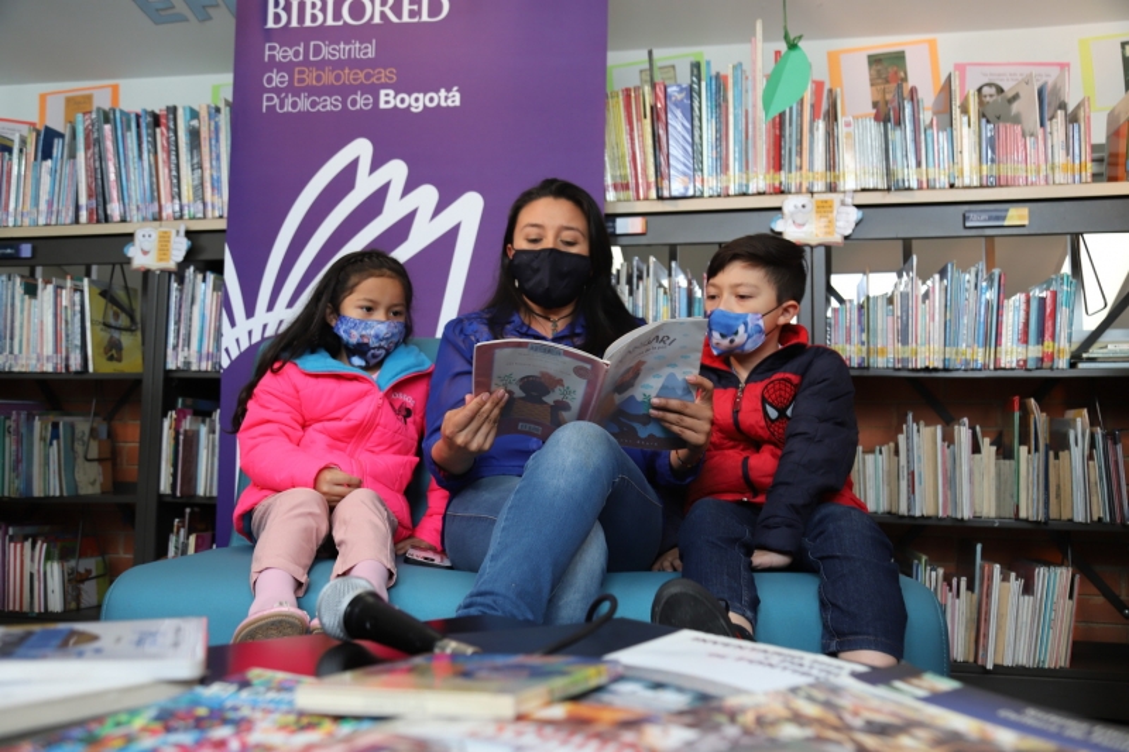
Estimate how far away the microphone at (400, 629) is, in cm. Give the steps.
Edge pixels: (317, 616), (479, 650)
True span across the view ≈ 12.1 cm
Span in the image = sqrt((479 - 317)^2 + (650 - 616)^2) = 166 px
Focal length ≈ 820 px
Distance = focal length * true span / span in the image = 820 * 12.1 / 166 = 59.8 cm
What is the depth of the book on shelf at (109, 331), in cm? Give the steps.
Edge pixels: (103, 283), (107, 373)
True span across the view ≈ 30.0 cm
Span in the image = sqrt((107 - 103)^2 + (373 - 283)^2) = 90 px
Distance = focal length * true span / span in the image = 820 * 30.0 / 90 = 273.3 cm
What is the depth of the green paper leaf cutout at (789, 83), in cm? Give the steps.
Edge pixels: (801, 47), (765, 119)
True span across the view ≈ 21.0 cm
Span in the image = sqrt((801 - 765)^2 + (119 - 47)^2) = 80 px
Distance = focal length * true span / span in the image = 820 * 21.0 / 80 = 215.2 cm
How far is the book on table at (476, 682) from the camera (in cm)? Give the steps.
Edge pixels: (300, 684), (596, 688)
True span across the view ≈ 15.2 cm
Span in the image = sqrt((596 - 300)^2 + (688 - 684)^2) = 296 px
Distance = focal length * true span / span in the image = 820 * 15.2 / 296 = 42.1 cm
